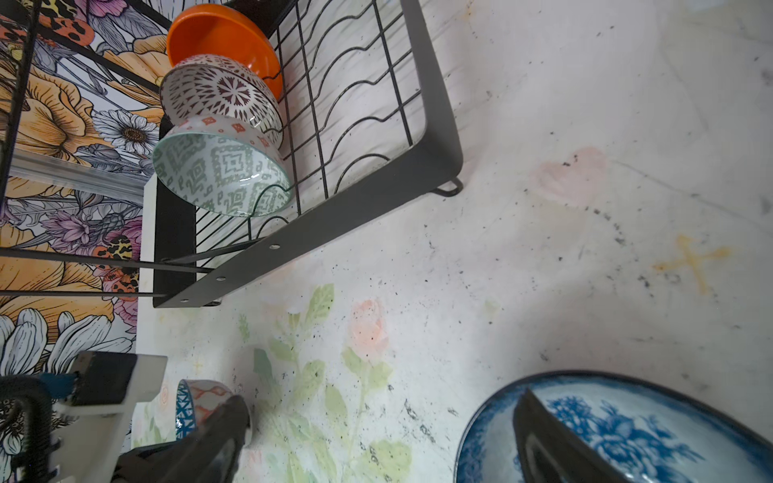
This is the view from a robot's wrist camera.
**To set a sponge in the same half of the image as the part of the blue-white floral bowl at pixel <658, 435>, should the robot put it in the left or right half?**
right

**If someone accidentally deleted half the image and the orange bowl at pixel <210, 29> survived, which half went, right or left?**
right

